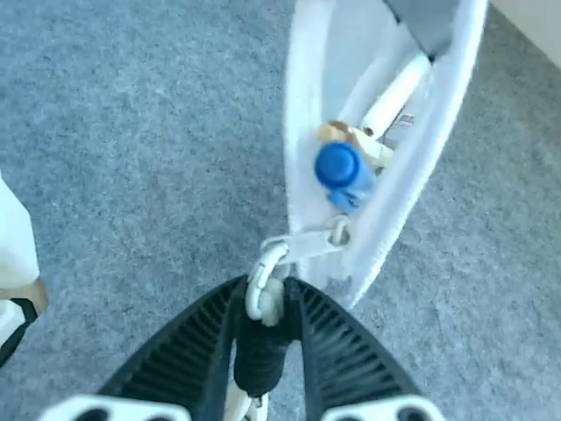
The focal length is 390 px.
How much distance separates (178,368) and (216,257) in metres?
0.160

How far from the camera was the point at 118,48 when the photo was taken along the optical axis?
294mm

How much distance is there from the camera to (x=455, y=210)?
303 millimetres

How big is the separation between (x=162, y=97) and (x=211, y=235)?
0.366 feet

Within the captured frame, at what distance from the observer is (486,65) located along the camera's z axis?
397 mm

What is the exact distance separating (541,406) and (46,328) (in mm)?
294

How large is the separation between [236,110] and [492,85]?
0.255 meters

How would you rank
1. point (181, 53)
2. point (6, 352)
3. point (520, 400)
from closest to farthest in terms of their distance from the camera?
point (6, 352) < point (520, 400) < point (181, 53)

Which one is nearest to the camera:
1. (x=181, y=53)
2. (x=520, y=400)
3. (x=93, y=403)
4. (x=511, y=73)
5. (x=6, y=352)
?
(x=93, y=403)

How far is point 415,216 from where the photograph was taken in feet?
0.963

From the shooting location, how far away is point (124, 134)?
0.266 meters

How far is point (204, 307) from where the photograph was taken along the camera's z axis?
0.109 meters

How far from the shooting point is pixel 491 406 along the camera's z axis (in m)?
0.240

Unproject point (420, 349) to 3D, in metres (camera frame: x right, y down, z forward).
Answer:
(0.080, 0.086, 0.246)

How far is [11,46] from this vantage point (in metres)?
0.275

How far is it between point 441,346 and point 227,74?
246 mm

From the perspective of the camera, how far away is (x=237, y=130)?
28.9cm

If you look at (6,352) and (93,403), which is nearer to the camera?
(93,403)

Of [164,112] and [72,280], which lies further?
[164,112]

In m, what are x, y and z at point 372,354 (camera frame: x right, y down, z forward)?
(0.019, 0.034, 0.092)

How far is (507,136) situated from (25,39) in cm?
39.4

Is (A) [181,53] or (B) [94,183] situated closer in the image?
(B) [94,183]

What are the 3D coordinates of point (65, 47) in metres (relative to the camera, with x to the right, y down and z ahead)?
(-0.162, -0.117, 0.284)
